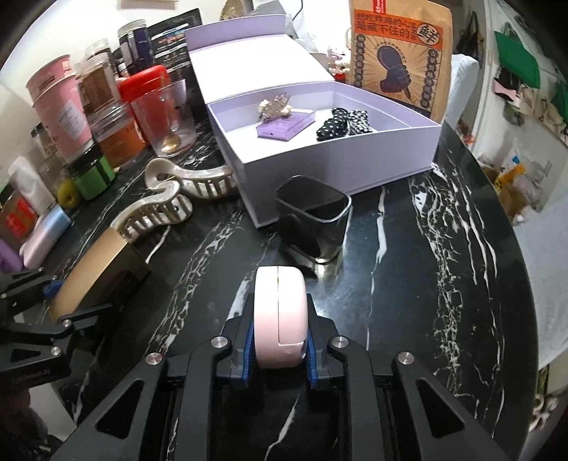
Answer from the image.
In reality, the pink round case seen at [280, 316] is 2.1 centimetres wide.
The 3D distance between the pink round case seen at [280, 316] and the lavender box seen at [341, 156] comes to 12.7 centimetres.
Looking at the lavender box seen at [341, 156] and the pink round case seen at [280, 316], the one further back is the lavender box.
